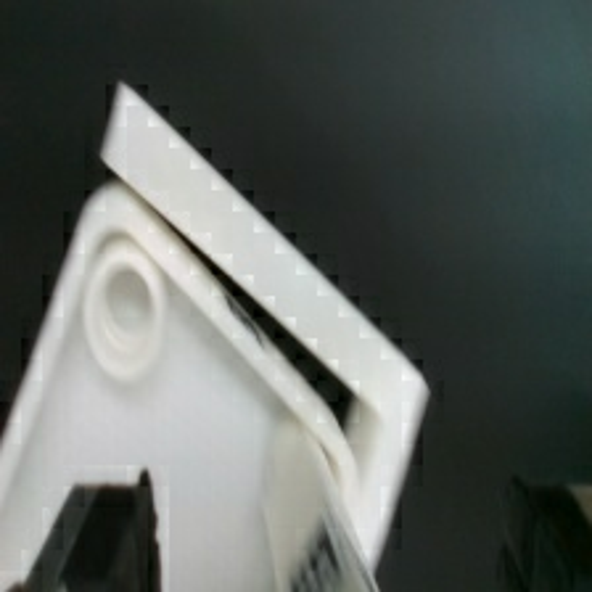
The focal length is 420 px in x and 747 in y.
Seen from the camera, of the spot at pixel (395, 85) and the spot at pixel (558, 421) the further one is the spot at pixel (558, 421).
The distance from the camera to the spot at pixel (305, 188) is 24.7 centimeters.
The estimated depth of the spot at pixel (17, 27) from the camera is 20.3 centimeters.
